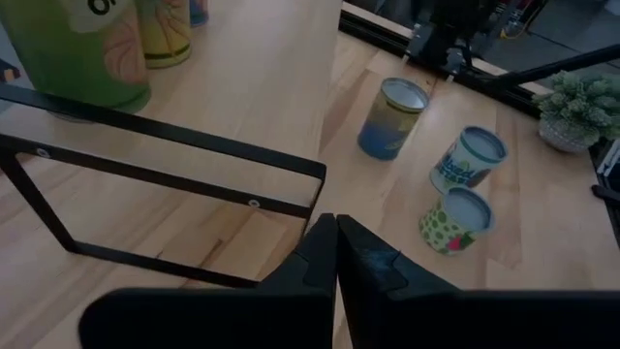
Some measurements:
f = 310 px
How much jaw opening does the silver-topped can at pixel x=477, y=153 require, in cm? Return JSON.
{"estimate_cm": 5.9}

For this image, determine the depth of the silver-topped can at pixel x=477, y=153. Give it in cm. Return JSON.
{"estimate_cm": 39.2}

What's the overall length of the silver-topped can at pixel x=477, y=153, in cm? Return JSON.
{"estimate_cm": 10.5}

